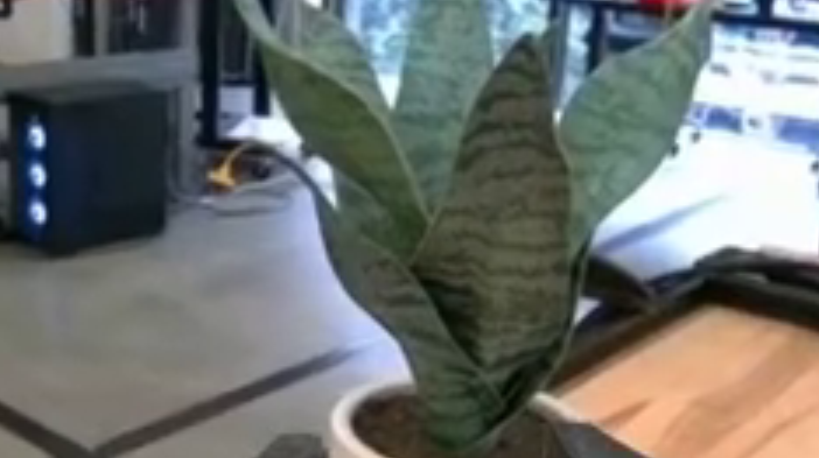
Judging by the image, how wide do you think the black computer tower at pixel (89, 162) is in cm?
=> 48.7
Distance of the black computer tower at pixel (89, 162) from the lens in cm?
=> 352.7
